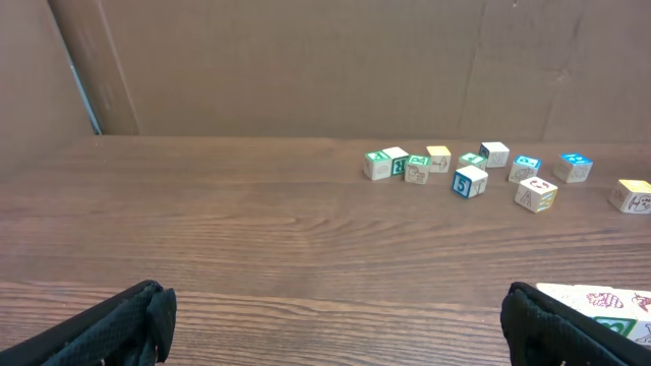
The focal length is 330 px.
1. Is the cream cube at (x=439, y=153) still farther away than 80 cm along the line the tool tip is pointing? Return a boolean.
False
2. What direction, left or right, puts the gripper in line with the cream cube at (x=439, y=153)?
Right.
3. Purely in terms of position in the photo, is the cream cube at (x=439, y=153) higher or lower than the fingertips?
Higher.
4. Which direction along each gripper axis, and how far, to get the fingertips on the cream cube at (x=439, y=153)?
Right 16.4 cm, down 10.0 cm, forward 38.3 cm.
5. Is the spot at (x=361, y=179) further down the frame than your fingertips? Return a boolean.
False.
